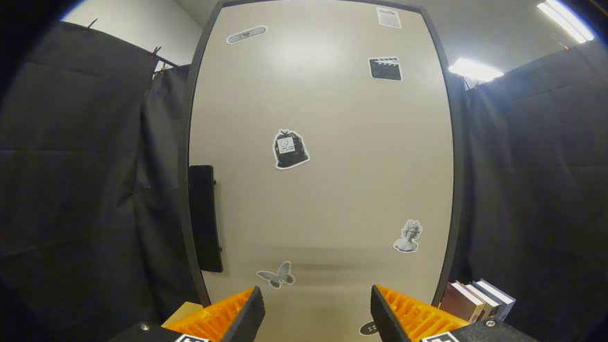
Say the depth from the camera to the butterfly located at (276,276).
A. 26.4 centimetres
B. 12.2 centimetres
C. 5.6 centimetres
A
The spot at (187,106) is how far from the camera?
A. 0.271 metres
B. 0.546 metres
A
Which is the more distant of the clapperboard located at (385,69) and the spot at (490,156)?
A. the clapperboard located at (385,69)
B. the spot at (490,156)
B
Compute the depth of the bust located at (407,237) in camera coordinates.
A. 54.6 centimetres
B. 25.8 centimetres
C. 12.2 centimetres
B
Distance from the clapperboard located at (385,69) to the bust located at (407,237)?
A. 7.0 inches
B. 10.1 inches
B
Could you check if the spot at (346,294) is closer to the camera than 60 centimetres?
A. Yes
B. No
A
